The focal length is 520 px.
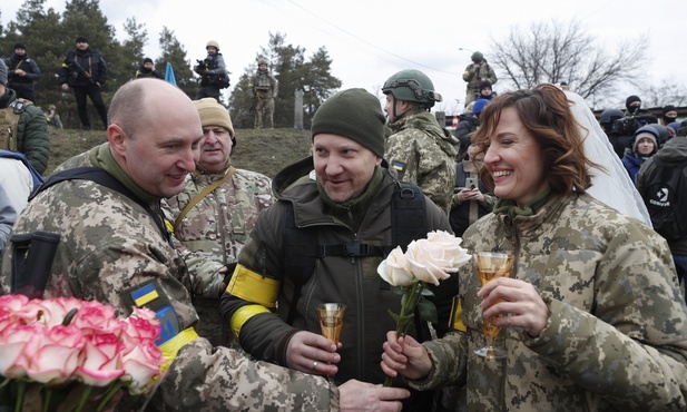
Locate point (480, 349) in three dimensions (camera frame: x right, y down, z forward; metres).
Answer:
(0.59, 0.62, 2.26)

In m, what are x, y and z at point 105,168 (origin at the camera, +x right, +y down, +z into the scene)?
(-1.10, -0.17, 2.41)

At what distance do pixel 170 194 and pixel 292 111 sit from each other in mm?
38567

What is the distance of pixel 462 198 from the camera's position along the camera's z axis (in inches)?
242

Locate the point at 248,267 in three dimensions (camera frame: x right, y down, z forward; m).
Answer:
(-0.51, 0.33, 2.78)

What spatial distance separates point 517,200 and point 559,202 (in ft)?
0.67

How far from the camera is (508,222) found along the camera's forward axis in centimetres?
251

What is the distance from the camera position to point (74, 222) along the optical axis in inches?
82.4

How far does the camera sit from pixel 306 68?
139ft

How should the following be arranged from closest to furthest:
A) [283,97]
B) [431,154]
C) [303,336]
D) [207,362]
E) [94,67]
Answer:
[207,362]
[303,336]
[431,154]
[94,67]
[283,97]

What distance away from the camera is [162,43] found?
160ft

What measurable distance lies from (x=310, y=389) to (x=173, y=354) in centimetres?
57

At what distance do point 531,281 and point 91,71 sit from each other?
16.0 metres

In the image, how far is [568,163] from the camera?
7.82 ft

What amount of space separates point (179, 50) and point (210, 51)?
3021 centimetres

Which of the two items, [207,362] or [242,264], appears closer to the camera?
[207,362]

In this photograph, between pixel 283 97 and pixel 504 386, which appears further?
pixel 283 97

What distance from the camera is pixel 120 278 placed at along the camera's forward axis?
1988mm

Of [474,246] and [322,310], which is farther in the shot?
[474,246]

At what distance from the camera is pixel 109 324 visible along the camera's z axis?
1.33m

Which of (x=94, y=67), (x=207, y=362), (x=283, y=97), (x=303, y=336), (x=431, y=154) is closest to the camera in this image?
(x=207, y=362)

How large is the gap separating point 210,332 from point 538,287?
238cm

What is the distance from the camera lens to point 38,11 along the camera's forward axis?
39500 millimetres
